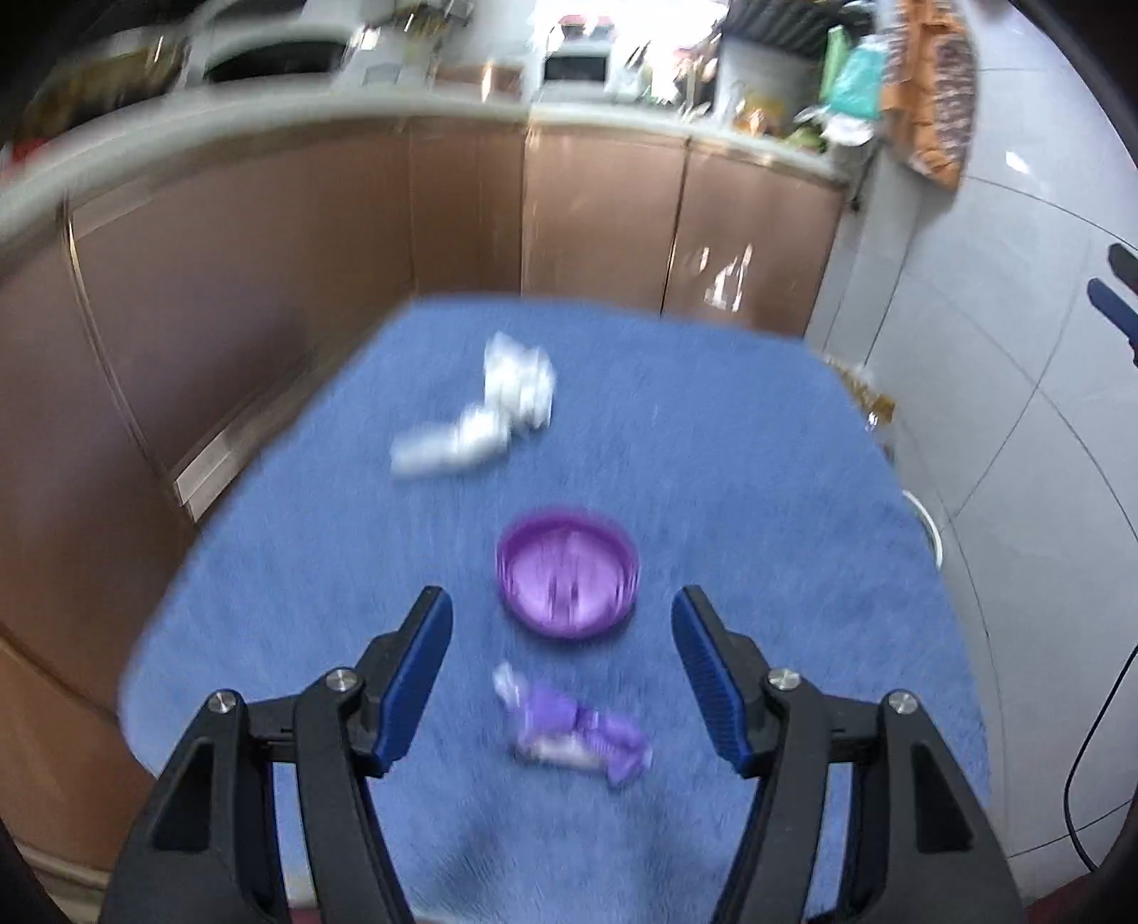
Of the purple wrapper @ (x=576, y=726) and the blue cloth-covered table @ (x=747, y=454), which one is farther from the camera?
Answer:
The blue cloth-covered table.
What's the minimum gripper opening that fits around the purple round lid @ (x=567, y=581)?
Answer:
The purple round lid @ (x=567, y=581): about 8.5 centimeters.
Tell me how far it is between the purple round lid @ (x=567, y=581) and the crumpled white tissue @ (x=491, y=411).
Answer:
Approximately 15.7 centimeters.
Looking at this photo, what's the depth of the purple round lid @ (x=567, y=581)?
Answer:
It's 26.3 centimeters away.
